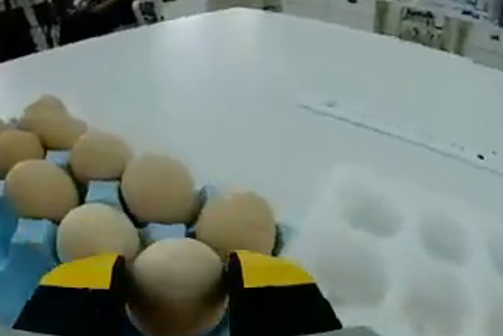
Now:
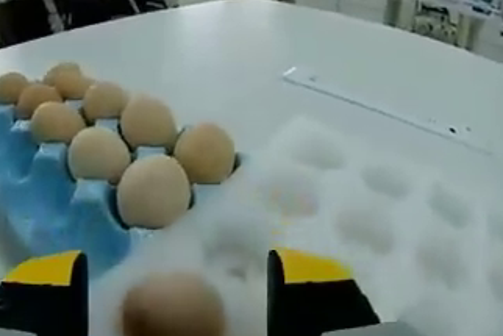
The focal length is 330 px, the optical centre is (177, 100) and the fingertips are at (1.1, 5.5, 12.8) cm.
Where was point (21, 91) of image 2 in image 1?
out of view
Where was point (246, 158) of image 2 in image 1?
[291, 230]
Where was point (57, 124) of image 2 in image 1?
[38, 191]
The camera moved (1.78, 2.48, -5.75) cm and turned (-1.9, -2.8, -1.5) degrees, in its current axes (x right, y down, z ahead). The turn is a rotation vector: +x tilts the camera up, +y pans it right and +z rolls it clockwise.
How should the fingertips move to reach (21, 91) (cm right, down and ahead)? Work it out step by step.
In image 1: out of view, so can't triangulate
Estimated depth ≈ 28.1 cm
Right of the camera ≈ -14.5 cm
Down from the camera ≈ -0.8 cm
From the fingertips = (right, down, depth) − fingertips = (-14.5, -0.8, 28.1) − (1.1, 5.5, 12.8) = (-15.6, -6.3, 15.3) cm
Between the fingers? no
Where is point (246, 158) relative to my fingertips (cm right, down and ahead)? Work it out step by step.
In image 1: (291, 230)
Lens distortion: too large to triangulate
Estimated depth ≈ 21.4 cm
Right of the camera ≈ 4.6 cm
Down from the camera ≈ 3.9 cm
From the fingertips = (right, down, depth) − fingertips = (4.6, 3.9, 21.4) − (1.1, 5.5, 12.8) = (3.5, -1.6, 8.6) cm
Between the fingers? no
